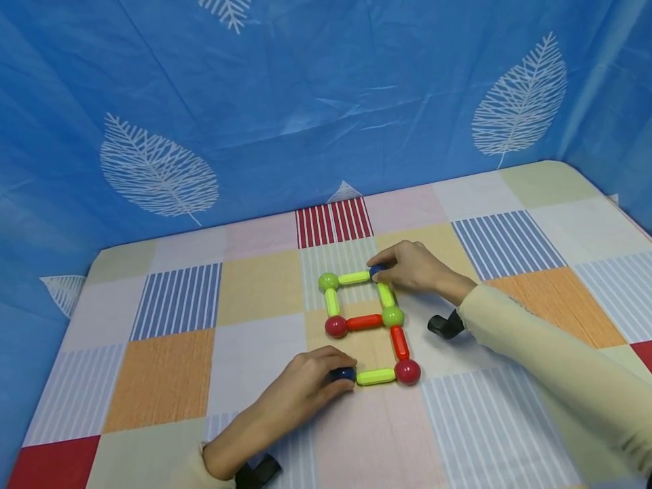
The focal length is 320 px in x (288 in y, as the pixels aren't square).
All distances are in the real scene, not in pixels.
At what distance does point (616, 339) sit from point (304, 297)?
449 mm

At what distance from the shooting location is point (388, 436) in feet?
1.277

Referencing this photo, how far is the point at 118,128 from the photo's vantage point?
45.4 cm

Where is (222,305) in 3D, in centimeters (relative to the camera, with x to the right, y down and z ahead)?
(-17.4, 11.6, 55.1)

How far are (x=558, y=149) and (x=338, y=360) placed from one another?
0.651 metres

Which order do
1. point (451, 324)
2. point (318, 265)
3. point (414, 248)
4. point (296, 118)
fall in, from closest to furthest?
1. point (451, 324)
2. point (414, 248)
3. point (296, 118)
4. point (318, 265)

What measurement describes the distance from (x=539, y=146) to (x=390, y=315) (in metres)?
0.499

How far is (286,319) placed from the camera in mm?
510

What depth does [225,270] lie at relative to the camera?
59.8 centimetres

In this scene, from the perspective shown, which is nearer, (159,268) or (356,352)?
(356,352)

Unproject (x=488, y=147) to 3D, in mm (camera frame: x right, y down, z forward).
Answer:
(315, -209, 602)

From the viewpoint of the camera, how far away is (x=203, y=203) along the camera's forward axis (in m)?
0.602

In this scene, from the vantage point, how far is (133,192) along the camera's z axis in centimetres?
55.7

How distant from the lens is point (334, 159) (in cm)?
57.5

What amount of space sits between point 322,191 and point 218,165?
0.195 meters

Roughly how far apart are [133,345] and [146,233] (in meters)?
0.249

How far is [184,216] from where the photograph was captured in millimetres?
630

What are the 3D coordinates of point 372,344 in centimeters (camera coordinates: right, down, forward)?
(6.8, 16.1, 45.8)

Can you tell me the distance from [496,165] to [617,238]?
0.835ft

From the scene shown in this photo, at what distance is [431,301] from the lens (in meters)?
0.504

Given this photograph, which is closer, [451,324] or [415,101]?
[451,324]

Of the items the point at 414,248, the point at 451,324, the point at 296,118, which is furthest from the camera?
the point at 296,118
